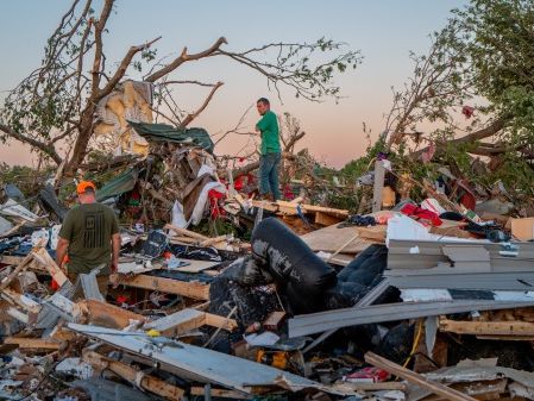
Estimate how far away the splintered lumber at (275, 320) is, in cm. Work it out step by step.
Edge pixels: (282, 311), (267, 329)
True size: about 20.3 cm
Apparent size = sqrt((282 - 267)^2 + (329 - 311)^2) = 23 px
Focal length: about 750 px
Depth = focal length * true size / apparent size = 750 * 20.3 / 23 = 662.0 cm
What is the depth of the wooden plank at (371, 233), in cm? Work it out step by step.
Edge pixels: (357, 233), (386, 233)
True size: about 27.3 cm
Apparent size = 386 - 357 = 29 px
Depth = focal length * true size / apparent size = 750 * 27.3 / 29 = 706.0 cm
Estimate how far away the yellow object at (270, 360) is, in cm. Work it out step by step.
Edge pixels: (256, 356), (288, 360)
True size: about 25.3 cm
Apparent size = sqrt((288 - 256)^2 + (360 - 356)^2) = 32 px
Depth = focal length * true size / apparent size = 750 * 25.3 / 32 = 593.0 cm
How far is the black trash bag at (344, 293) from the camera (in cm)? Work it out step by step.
Edge pixels: (328, 293), (366, 293)
True size: about 30.8 cm
Apparent size = 366 - 328 = 38 px
Depth = focal length * true size / apparent size = 750 * 30.8 / 38 = 607.9 cm
